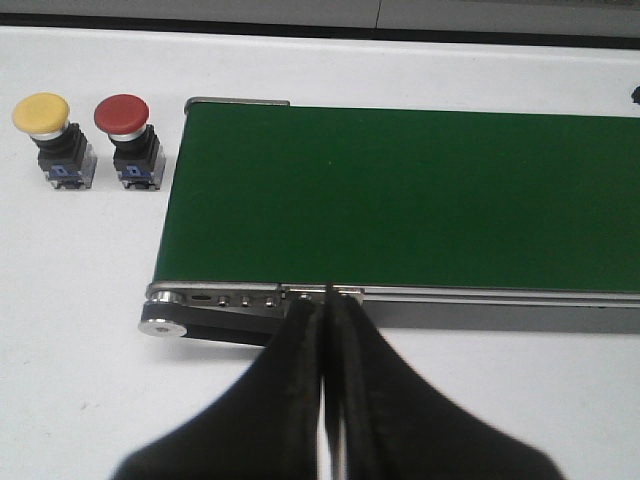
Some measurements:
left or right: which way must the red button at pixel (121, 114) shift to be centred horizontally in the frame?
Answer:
Right.
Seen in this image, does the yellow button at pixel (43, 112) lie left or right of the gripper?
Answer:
Left.
